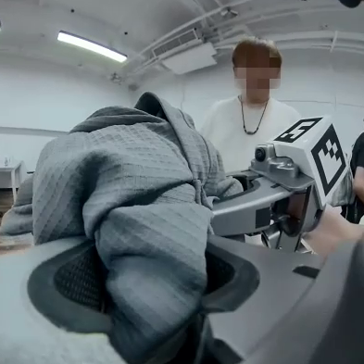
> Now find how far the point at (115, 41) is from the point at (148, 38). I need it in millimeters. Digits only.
643
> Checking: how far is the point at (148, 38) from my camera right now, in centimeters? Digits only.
176
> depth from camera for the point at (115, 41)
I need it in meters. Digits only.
1.62
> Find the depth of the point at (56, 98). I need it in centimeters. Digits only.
188
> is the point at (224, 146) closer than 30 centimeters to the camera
no
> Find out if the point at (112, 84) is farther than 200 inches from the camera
no
